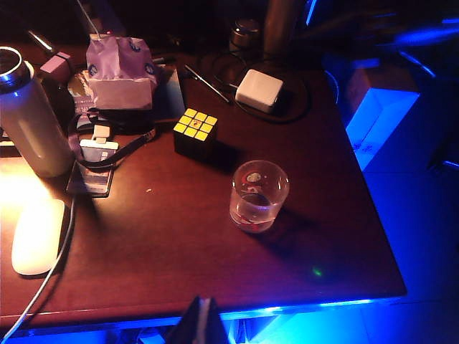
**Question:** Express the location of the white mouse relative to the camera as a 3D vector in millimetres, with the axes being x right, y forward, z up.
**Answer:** (-275, 454, -86)

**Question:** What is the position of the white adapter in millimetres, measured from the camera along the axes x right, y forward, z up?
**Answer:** (47, 647, 165)

